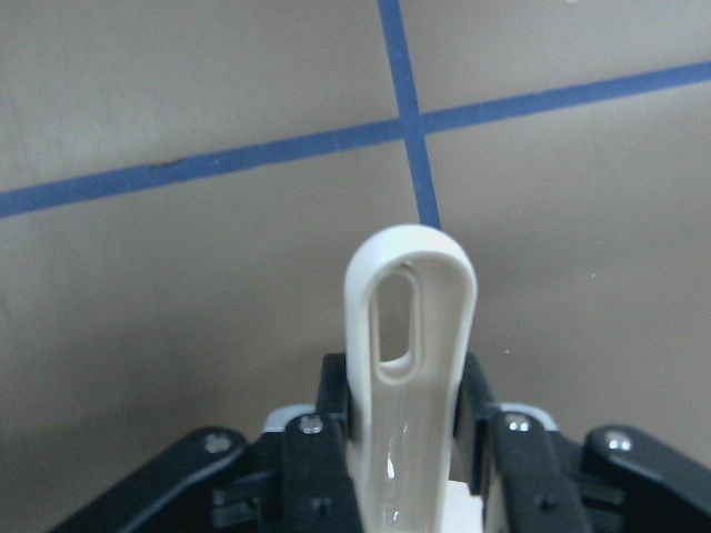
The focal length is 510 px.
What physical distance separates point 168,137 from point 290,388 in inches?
4.86

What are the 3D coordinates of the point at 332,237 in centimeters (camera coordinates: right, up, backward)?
(-1.3, 1.3, -23.6)

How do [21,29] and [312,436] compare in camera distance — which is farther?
[21,29]

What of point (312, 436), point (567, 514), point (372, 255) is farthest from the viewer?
point (372, 255)

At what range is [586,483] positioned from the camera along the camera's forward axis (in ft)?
0.335

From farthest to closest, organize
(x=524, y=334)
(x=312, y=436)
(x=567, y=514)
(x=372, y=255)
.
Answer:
(x=524, y=334), (x=372, y=255), (x=312, y=436), (x=567, y=514)

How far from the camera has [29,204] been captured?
212 millimetres

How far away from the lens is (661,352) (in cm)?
27.0

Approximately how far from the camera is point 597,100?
0.838ft

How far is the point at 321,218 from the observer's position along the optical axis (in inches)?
9.22

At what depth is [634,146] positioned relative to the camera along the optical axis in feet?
0.855

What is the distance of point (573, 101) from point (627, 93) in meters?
0.030

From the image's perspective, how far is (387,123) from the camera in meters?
0.237

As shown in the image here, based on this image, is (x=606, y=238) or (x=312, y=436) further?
(x=606, y=238)

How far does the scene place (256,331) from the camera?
9.13 inches

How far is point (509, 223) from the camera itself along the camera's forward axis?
0.822 feet

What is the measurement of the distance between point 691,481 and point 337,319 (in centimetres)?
16.3

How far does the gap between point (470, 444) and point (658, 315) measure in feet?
0.636

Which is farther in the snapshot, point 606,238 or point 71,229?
point 606,238

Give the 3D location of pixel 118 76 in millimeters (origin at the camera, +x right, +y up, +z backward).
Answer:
(-102, 79, -215)

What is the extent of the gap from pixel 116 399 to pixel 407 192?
0.159 metres

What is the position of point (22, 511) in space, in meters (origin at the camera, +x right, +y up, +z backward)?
(-0.145, -0.106, -0.218)

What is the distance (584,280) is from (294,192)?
0.151 meters
